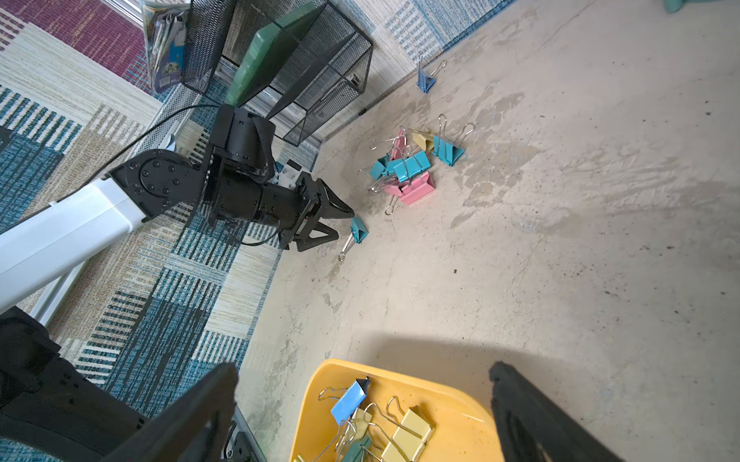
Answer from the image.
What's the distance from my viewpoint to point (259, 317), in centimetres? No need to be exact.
Somewhere near 71 cm.

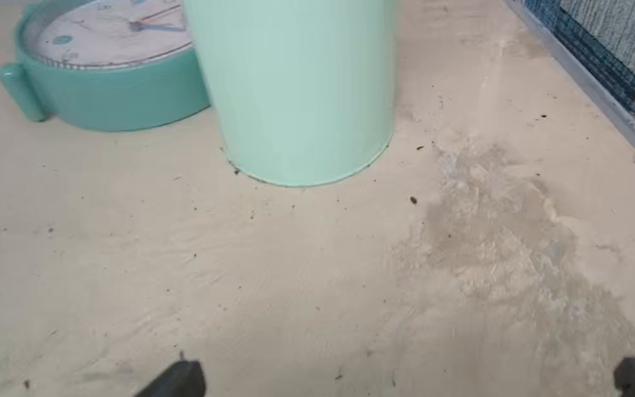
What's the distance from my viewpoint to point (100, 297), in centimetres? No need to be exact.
Somewhere near 22 cm.

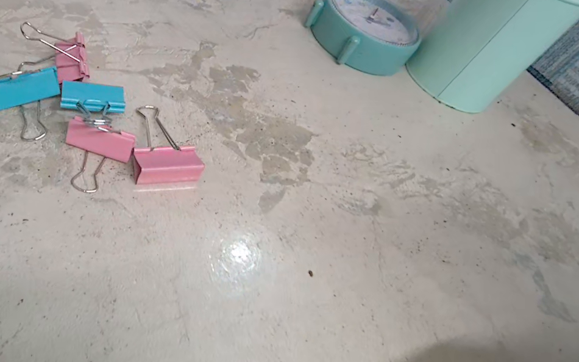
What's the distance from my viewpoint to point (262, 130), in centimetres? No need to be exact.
Somewhere near 38 cm.

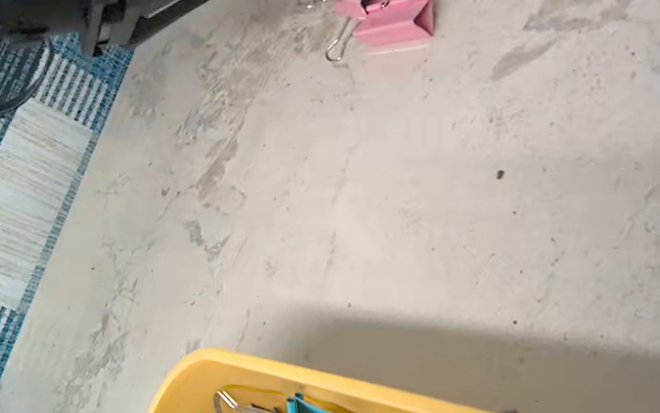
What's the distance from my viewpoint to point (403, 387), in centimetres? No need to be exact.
Somewhere near 30 cm.

